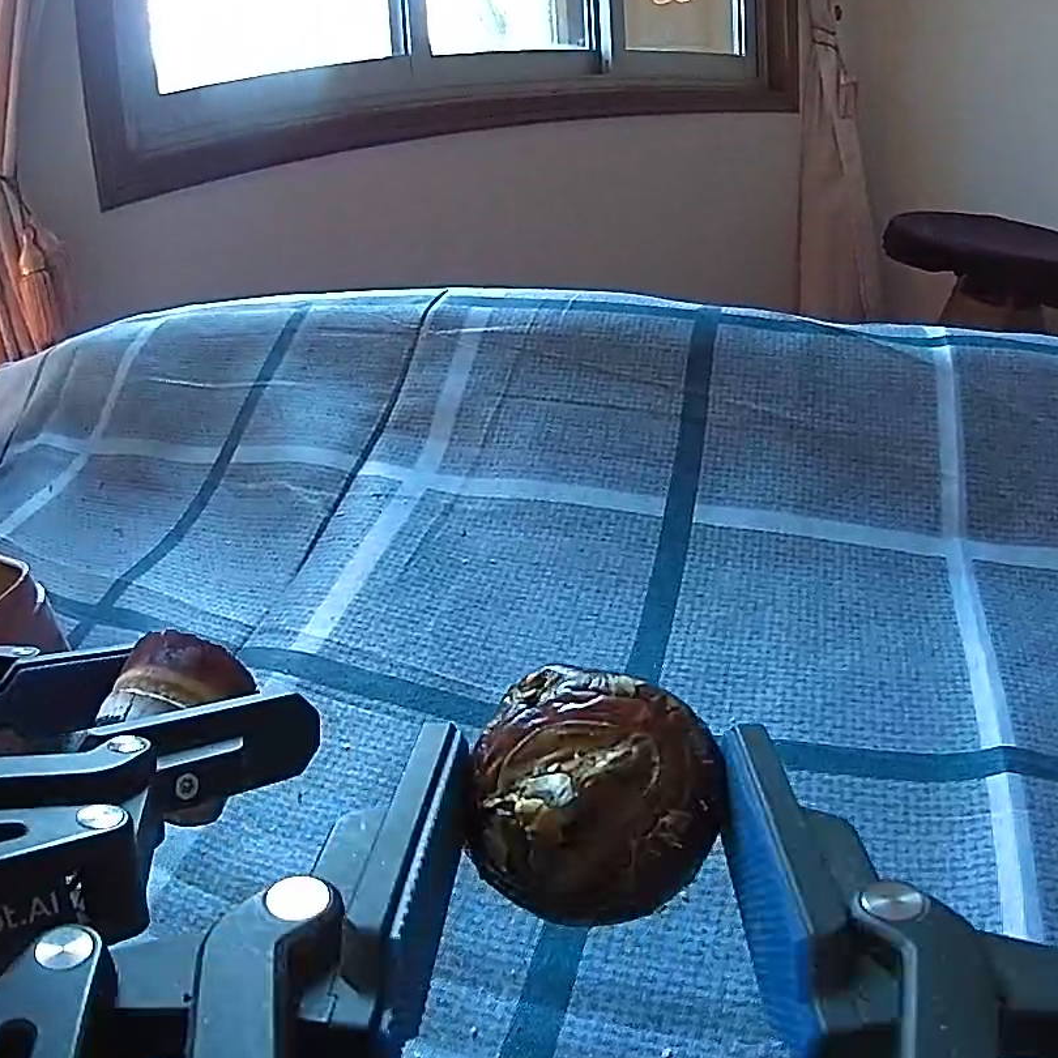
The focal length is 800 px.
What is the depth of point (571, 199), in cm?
157.4
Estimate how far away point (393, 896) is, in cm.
7.8
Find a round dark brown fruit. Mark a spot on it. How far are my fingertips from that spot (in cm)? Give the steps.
Where the fingertips would meet: pixel (593, 758), depth ≈ 12.9 cm
Round dark brown fruit: pixel (594, 779), depth ≈ 10.2 cm
Ahead = object depth - fingertip depth = 10.2 - 12.9 = -2.7 cm
Right of the fingertips ≈ 0.0 cm
Down from the fingertips ≈ -0.5 cm
Distance = √(ahead² + right² + down²) = √((-2.7)² + 0.0² + (-0.5)²) = 2.7 cm
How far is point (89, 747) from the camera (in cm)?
11.5
